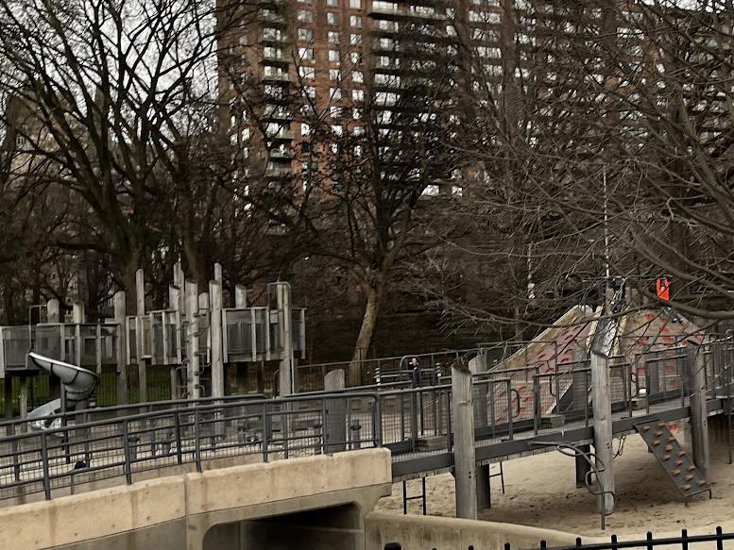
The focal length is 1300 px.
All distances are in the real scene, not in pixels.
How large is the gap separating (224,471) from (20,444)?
7.53 metres

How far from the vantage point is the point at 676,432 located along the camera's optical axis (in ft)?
83.8

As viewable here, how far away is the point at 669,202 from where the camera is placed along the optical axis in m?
9.59

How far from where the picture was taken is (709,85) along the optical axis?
1059 centimetres

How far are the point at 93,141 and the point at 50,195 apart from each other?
84.1ft

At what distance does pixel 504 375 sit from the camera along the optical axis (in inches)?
778

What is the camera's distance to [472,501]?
18959mm

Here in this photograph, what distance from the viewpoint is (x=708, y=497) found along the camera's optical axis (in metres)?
21.4

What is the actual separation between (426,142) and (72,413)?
27.8m

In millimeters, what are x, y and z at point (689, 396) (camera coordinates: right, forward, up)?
(5784, 22912, -2191)

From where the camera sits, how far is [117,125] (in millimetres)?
37717

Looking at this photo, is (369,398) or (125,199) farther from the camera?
(125,199)

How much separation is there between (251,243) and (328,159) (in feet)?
21.0

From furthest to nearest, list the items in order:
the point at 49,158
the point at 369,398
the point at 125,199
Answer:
the point at 125,199 → the point at 49,158 → the point at 369,398

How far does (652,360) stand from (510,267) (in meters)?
9.42

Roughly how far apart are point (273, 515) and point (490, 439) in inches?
160

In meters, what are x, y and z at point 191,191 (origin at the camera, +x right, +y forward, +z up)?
(-5.13, 39.83, 2.46)

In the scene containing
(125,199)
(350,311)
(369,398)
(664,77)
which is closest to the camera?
(664,77)

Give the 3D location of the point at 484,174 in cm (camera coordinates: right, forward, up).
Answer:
(270, 2981, 232)

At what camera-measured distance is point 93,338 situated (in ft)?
107

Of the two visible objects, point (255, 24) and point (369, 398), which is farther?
point (255, 24)

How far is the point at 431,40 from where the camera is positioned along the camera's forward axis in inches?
1868
